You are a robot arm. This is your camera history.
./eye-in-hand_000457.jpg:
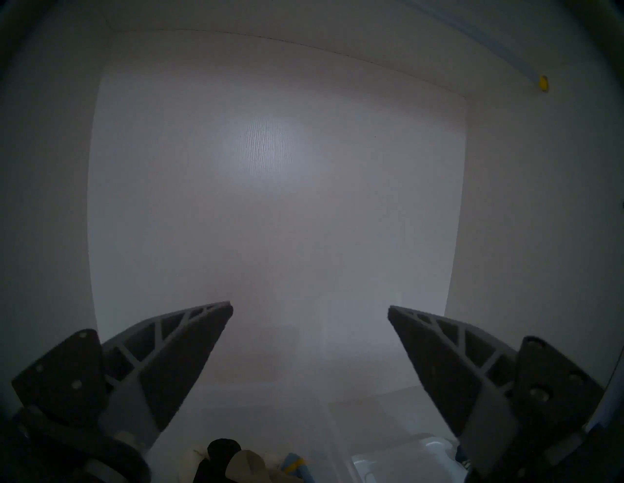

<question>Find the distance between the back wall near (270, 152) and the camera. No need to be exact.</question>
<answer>Estimated at 53 cm.</answer>
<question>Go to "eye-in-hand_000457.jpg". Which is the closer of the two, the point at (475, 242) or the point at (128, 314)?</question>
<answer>The point at (128, 314) is closer to the camera.</answer>
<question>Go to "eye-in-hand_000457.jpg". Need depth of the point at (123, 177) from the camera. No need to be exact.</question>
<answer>Estimated at 45 cm.</answer>
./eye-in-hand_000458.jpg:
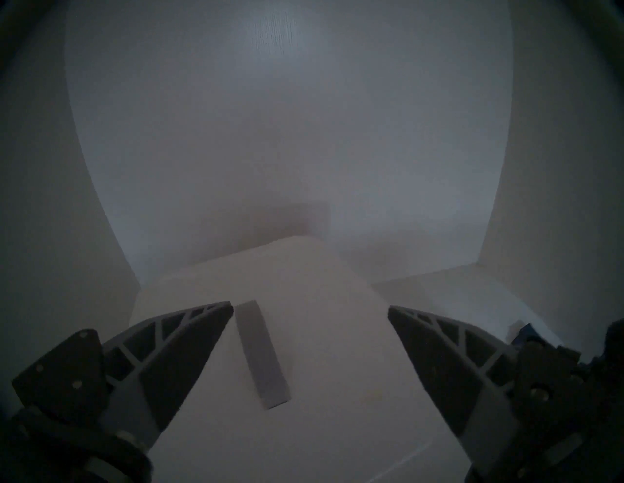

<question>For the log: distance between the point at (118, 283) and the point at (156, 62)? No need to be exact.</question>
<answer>That's roughly 46 cm.</answer>
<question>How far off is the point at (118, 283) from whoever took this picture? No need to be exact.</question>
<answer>I'd estimate 47 cm.</answer>
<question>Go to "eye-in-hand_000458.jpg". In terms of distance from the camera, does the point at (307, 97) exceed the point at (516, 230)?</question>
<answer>no</answer>
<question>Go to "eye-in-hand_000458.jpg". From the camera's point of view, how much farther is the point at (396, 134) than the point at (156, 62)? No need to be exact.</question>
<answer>Looks like 14 cm.</answer>
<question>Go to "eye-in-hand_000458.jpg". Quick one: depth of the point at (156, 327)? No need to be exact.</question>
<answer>The point at (156, 327) sits about 7 cm away.</answer>
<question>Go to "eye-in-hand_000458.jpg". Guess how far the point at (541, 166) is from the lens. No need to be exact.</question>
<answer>It's roughly 44 cm from the lens.</answer>
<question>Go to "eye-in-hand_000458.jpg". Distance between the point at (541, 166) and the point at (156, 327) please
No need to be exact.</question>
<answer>Somewhere around 72 cm.</answer>
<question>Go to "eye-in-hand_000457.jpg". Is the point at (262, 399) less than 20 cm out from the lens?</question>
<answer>no</answer>
